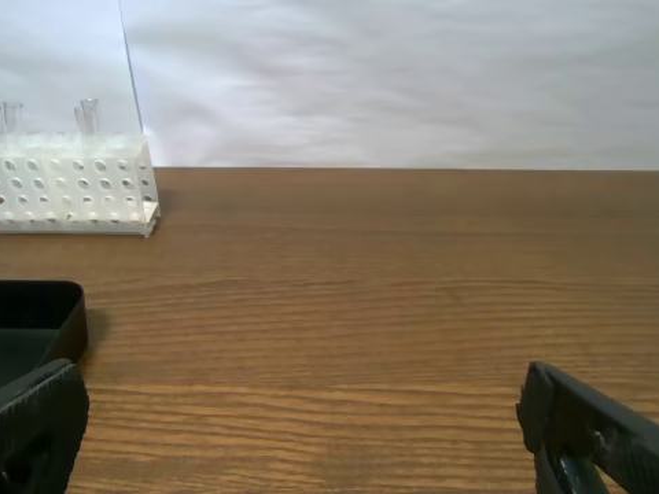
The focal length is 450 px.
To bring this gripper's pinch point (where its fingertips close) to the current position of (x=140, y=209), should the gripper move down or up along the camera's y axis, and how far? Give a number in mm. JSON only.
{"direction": "up", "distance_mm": 70}

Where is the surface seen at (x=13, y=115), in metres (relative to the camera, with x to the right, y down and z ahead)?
(-0.419, -0.174, 0.566)

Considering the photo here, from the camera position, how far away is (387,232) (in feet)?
1.603

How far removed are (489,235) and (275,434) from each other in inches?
12.83

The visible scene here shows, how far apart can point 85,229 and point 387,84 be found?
15.69 inches

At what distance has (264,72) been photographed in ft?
1.841

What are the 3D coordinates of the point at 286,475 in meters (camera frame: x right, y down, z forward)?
(-0.025, 0.131, 0.254)

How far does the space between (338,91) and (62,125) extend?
37.0 cm

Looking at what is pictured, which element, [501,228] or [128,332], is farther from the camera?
[501,228]

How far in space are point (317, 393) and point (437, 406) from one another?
0.080 meters

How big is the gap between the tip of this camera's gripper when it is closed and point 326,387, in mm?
220

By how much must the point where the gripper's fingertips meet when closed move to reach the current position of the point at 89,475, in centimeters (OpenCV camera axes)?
(-13.1, 9.9, 14.7)

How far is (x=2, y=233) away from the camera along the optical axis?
0.456m

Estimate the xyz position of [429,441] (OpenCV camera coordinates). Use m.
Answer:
(0.061, 0.120, 0.279)

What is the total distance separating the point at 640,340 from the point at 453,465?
0.669 ft

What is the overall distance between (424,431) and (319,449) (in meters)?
0.068

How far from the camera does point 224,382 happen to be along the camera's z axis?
308 millimetres

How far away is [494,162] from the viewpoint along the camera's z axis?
0.641 m

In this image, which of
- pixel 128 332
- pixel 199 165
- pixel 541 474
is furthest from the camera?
pixel 199 165

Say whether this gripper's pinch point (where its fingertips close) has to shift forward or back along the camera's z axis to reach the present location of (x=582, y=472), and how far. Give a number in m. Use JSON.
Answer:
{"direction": "back", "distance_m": 0.019}

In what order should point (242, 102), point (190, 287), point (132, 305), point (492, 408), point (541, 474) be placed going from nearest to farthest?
point (541, 474) → point (492, 408) → point (132, 305) → point (190, 287) → point (242, 102)

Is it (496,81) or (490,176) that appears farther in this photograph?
(490,176)

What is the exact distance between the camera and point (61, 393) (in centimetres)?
8.6

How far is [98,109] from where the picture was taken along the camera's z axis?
0.562 meters

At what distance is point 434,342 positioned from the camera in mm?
353

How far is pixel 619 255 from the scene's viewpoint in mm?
470
